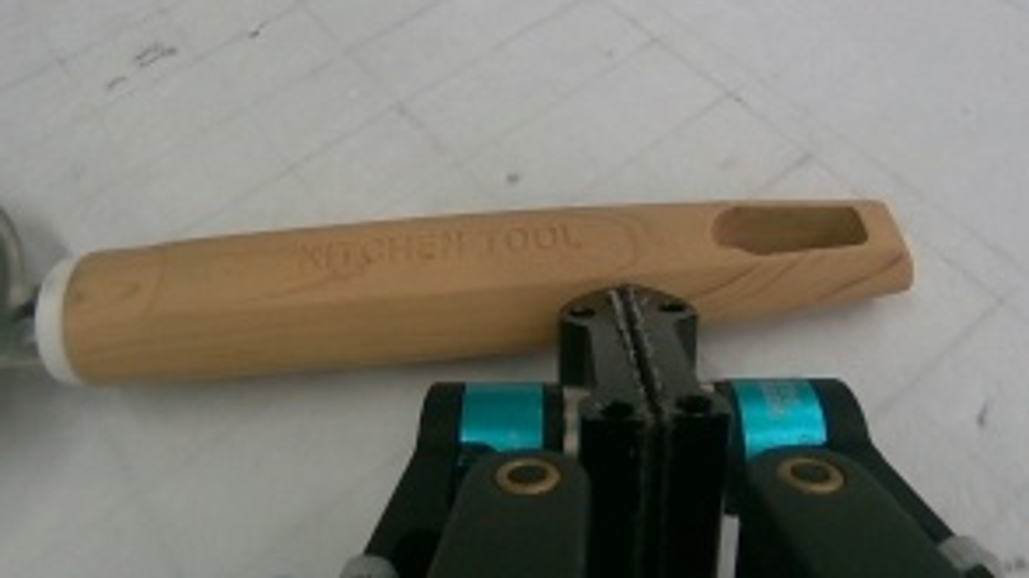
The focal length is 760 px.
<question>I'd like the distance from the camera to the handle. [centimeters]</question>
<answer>~10.5 cm</answer>
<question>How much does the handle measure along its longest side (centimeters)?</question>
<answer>~12.7 cm</answer>
